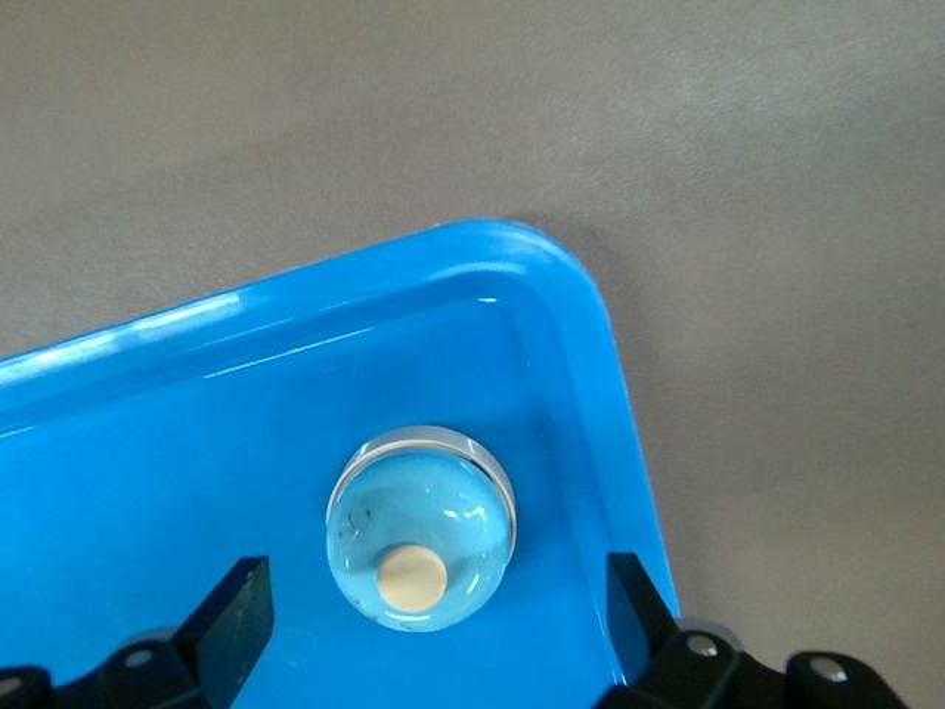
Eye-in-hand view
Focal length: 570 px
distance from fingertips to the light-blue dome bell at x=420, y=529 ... 0.4 inches
